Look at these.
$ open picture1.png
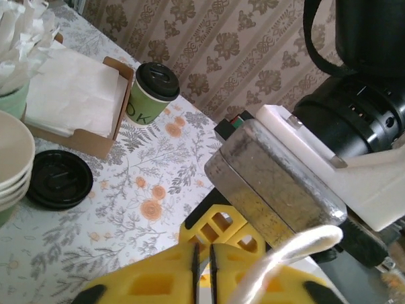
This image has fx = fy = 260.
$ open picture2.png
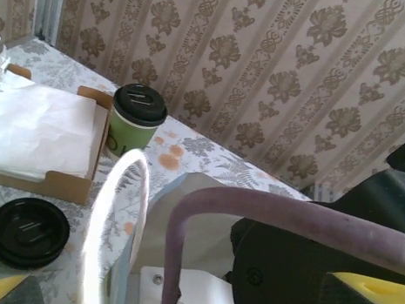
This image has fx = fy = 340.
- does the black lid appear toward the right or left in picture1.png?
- left
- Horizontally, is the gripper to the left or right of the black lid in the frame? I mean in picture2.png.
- right
